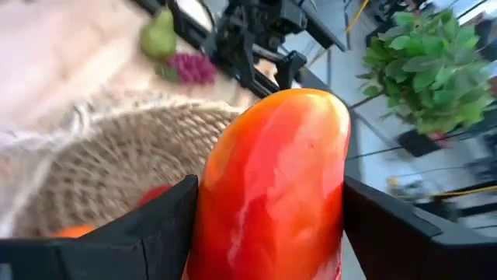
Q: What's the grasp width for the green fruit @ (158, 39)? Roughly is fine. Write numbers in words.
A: seven centimetres
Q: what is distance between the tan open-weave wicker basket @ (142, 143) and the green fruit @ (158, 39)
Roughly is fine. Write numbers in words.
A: twenty-two centimetres
